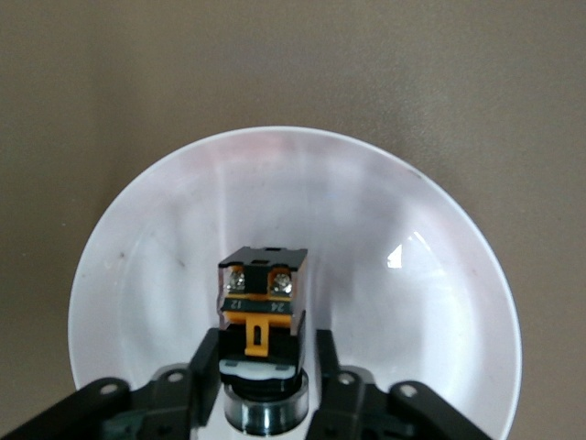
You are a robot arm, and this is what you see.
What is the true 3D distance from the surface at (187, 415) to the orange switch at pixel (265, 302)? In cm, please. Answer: approximately 4.3 cm
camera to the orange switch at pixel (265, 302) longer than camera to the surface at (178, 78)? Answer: nope
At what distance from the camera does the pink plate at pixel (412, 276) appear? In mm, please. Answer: approximately 144 mm
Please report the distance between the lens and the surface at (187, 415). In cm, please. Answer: approximately 9.2 cm
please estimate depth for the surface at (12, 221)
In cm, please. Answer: approximately 17.1 cm
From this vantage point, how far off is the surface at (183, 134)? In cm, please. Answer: approximately 15.5 cm
